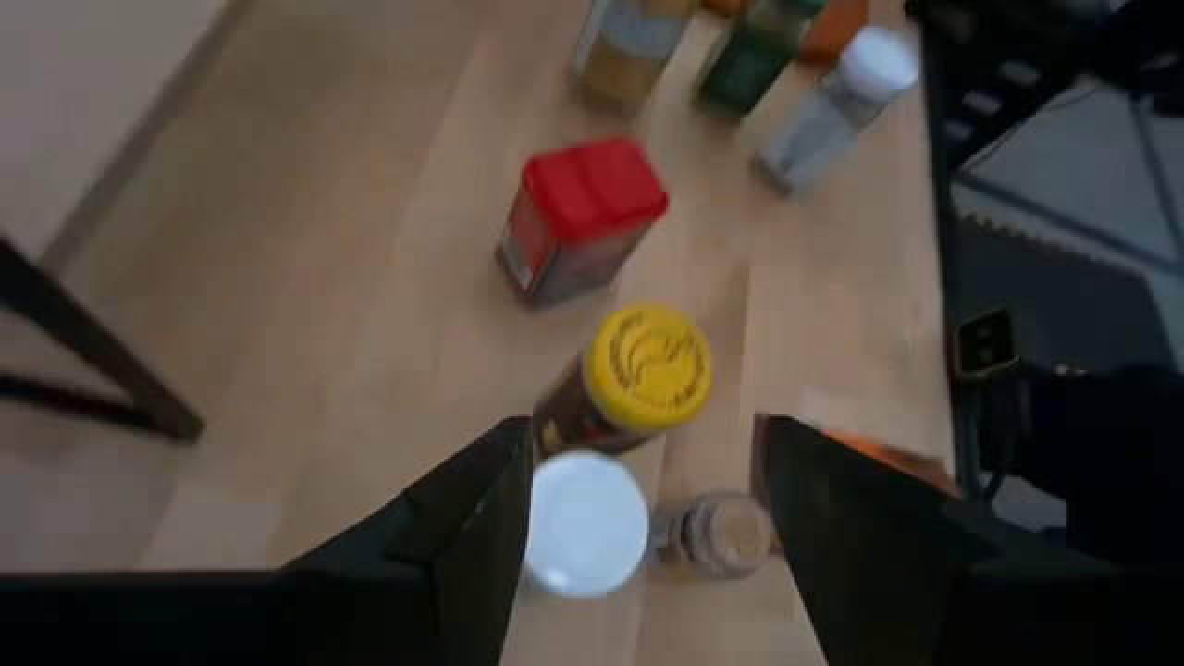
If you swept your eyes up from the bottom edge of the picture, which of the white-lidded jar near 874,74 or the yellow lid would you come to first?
The yellow lid
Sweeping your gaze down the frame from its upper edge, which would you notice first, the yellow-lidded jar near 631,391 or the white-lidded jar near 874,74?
The white-lidded jar
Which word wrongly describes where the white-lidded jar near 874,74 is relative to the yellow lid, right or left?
Left
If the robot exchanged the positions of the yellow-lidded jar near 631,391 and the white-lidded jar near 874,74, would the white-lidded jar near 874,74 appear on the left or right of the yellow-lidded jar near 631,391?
Left
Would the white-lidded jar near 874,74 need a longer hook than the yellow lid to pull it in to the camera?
Yes
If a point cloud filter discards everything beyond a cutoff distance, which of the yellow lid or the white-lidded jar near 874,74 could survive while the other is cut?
The yellow lid
